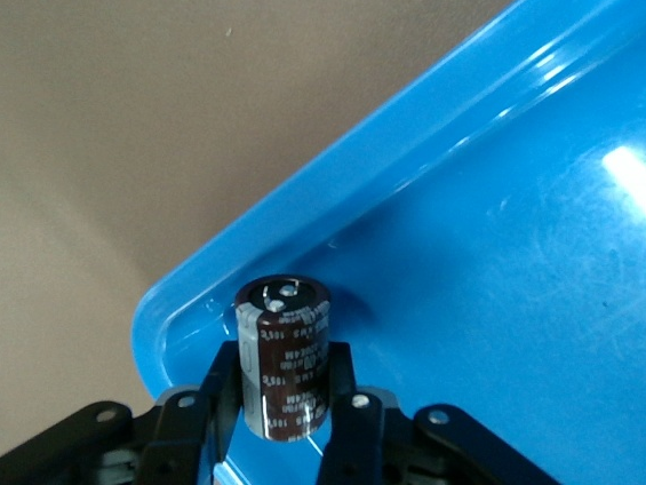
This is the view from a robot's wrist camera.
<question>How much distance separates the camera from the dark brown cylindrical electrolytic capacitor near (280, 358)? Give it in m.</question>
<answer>0.13</answer>
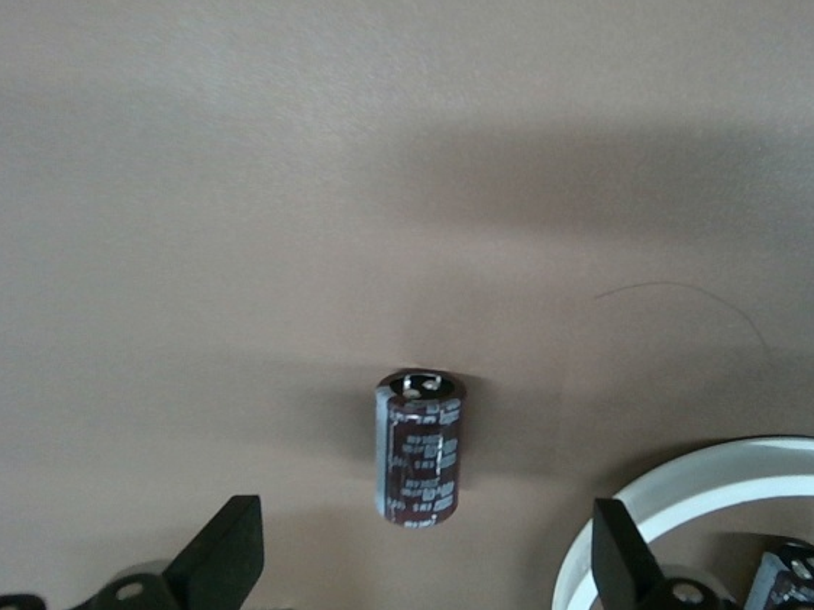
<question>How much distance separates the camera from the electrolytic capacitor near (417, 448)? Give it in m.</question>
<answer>0.18</answer>
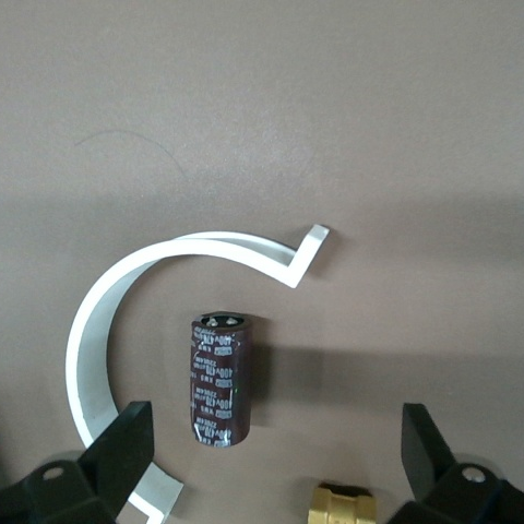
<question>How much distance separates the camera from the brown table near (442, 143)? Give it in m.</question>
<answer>0.19</answer>
